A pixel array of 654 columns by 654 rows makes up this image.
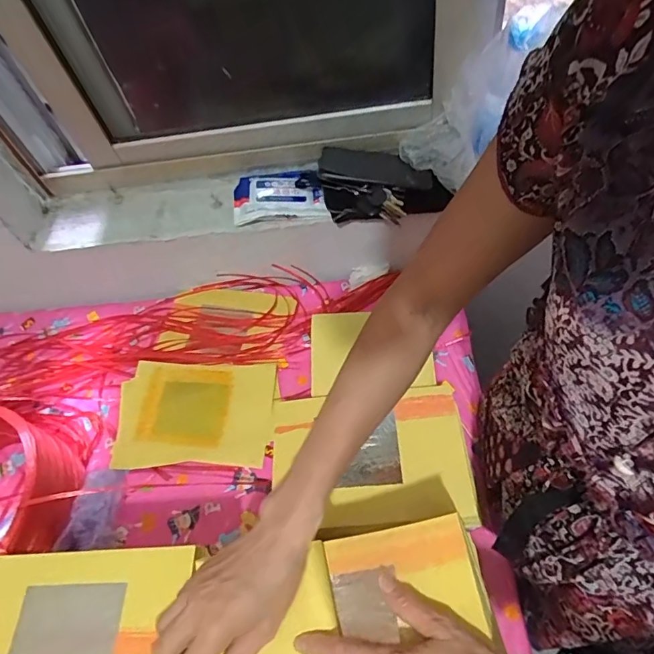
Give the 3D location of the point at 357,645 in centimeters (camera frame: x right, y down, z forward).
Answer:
(2.3, 23.7, 35.3)

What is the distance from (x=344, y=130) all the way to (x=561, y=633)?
0.682m

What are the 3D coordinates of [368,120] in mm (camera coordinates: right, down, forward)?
(60, -299, 691)

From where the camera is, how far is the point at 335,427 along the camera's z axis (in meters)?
0.394

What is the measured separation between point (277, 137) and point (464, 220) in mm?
475

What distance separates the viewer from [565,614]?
18.38 inches

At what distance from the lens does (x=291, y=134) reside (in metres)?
0.721

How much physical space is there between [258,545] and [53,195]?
767 millimetres

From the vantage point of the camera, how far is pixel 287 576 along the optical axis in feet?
1.173

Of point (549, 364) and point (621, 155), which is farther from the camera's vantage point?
point (549, 364)

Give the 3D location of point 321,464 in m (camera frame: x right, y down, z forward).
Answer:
(-0.004, 0.111, 0.386)

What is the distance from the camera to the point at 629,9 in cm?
22.1

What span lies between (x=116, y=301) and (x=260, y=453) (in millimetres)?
436

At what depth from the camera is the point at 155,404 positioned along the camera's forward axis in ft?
2.441

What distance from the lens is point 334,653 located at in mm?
357

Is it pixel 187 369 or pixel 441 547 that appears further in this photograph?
pixel 187 369

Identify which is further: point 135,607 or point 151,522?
point 151,522

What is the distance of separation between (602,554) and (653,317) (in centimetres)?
25.4

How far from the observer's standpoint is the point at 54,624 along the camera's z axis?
444 mm

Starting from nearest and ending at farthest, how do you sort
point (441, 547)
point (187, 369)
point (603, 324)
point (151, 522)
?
point (603, 324) → point (441, 547) → point (151, 522) → point (187, 369)

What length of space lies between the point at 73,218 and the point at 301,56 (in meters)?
0.511

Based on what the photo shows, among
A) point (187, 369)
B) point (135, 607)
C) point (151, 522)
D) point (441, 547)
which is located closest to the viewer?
point (441, 547)

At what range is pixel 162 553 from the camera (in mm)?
460
